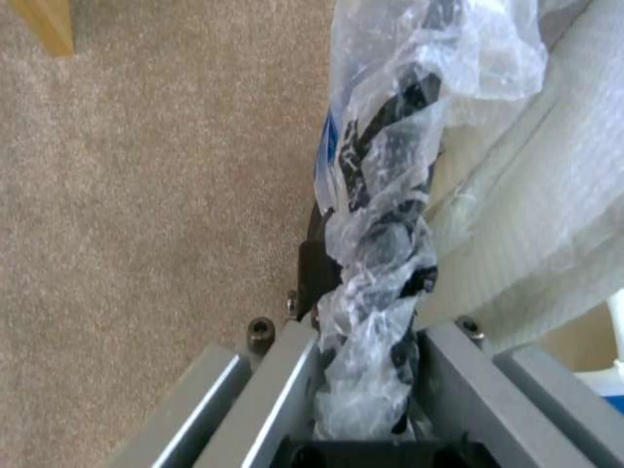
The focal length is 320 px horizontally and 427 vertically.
### Need to know if the spot at (x=182, y=58) is further from the camera than the spot at (x=64, y=366).
Yes

### Judge whether the spot at (x=160, y=265) lies more than 62 cm away from the camera.
No

### How far off is the spot at (x=28, y=127) from the spot at (x=155, y=298)? No need to be exact.
18 cm

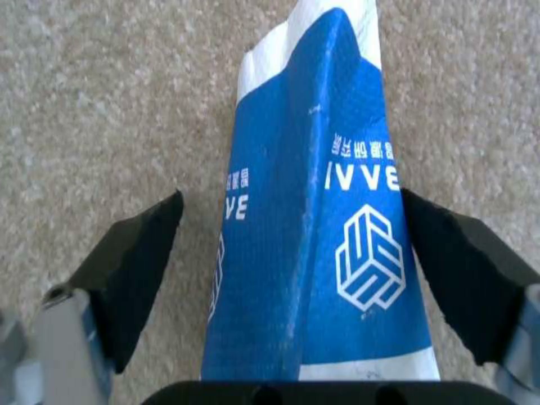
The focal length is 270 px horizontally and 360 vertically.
### Judge whether the spot at (x=189, y=203) lies more than 6 cm away from the camera.
Yes

### How far off is the spot at (x=160, y=253) from the spot at (x=138, y=254)? No need to be exact.
2 cm

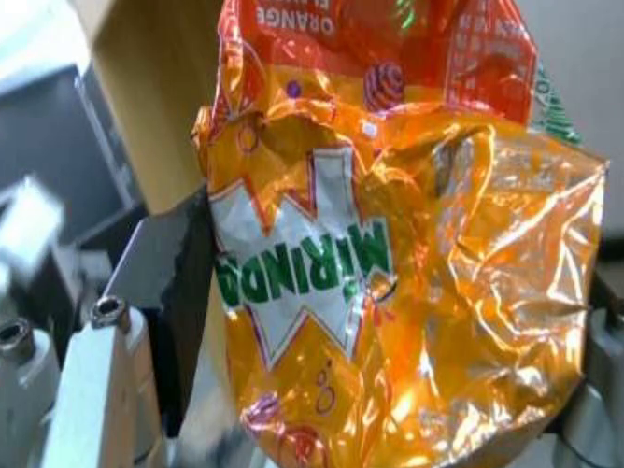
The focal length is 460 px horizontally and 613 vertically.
### Judge whether the spot at (x=134, y=9) lies more than 43 cm away from the camera.
Yes

### How far off is the spot at (x=173, y=165) from the spot at (x=141, y=120)? No need to be exact.
6 cm

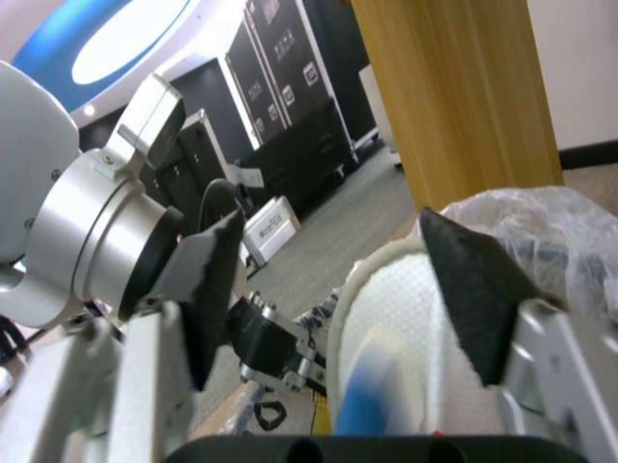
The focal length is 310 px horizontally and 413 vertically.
### Judge whether the spot at (x=468, y=45) lies more than 70 cm away from the camera.
No

### How far off is the spot at (x=468, y=45) from the spot at (x=375, y=20)? No need to be exact.
14 cm

